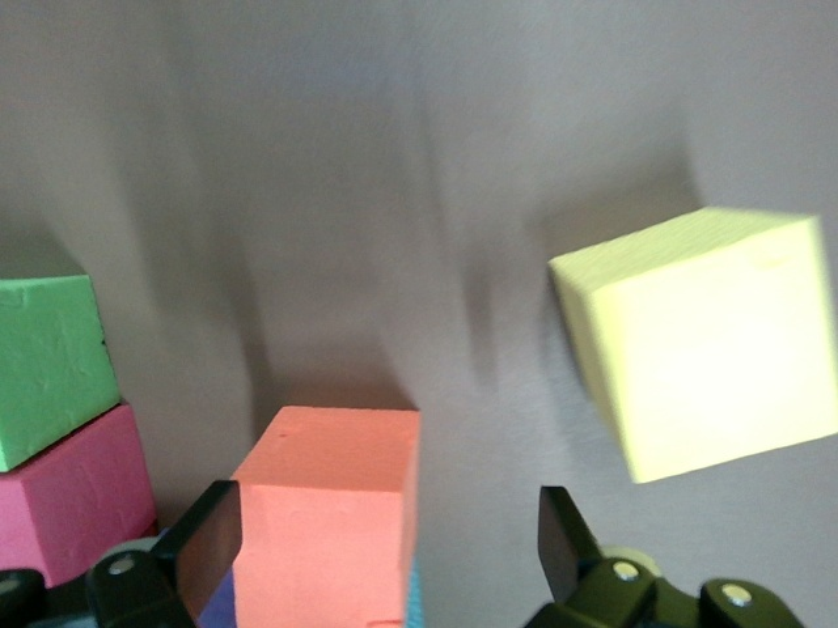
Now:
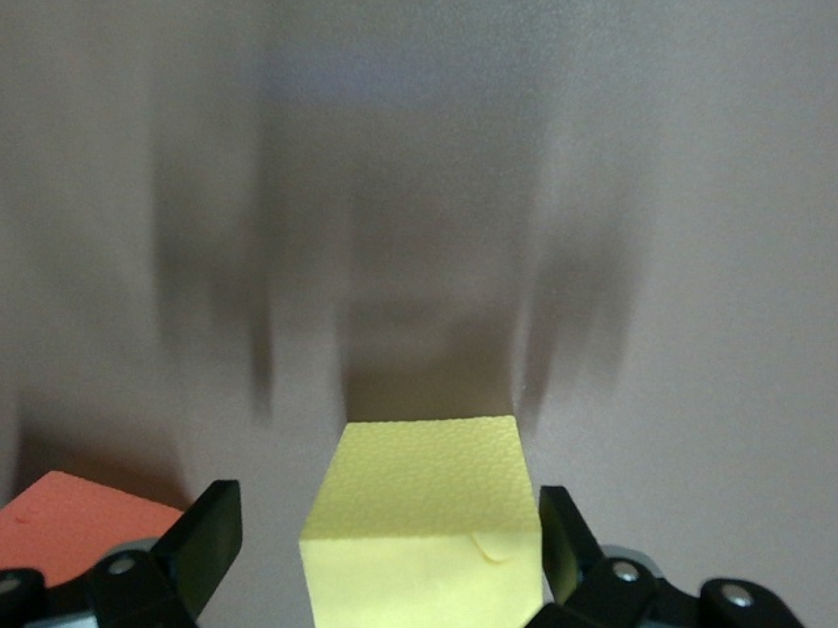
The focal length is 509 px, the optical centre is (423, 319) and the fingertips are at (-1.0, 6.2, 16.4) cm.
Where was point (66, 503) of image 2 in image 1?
[309, 421]
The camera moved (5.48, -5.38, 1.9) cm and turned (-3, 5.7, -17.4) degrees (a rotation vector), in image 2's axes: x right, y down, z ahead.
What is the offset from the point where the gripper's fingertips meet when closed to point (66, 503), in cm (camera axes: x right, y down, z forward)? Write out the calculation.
In image 1: (309, 421)
Lens distortion: small
Without the rotation = (309, 421) rotated by (3, -5.7, 17.4) degrees = (234, 349)
Parallax in x = 234 - 66 = 168 px
Pixels from centre = 234 - 423 = -189 px
Depth = (focal length * move right - pixels from centre * move ahead) / parallax = (509 * 5.48 - (-189) * 1.9) / 168 = (2789.32 - (-359.1)) / 168 = 3148.42 / 168 = 18.7 cm
Right of the camera ~ -13.2 cm
Down from the camera ~ 6.9 cm
From the fingertips = (right, down, depth) - fingertips = (-13.2, 6.9, 18.7) - (-1.0, 6.2, 16.4) = (-12.2, 0.7, 2.3) cm
Between the fingers? no
